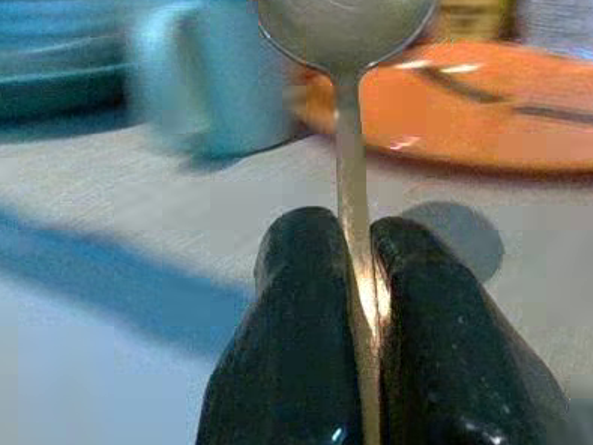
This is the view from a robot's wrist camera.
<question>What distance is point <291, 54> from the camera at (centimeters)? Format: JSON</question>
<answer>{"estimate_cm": 12.4}</answer>
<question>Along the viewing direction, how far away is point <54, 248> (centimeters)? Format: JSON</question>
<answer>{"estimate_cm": 24.1}</answer>
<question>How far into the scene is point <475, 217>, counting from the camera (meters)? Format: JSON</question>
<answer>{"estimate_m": 0.212}</answer>
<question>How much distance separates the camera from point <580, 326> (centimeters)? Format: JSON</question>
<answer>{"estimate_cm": 15.8}</answer>
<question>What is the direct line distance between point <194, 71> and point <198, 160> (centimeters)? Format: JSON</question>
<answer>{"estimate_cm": 3.9}</answer>
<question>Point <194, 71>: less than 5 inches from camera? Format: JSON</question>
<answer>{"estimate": false}</answer>
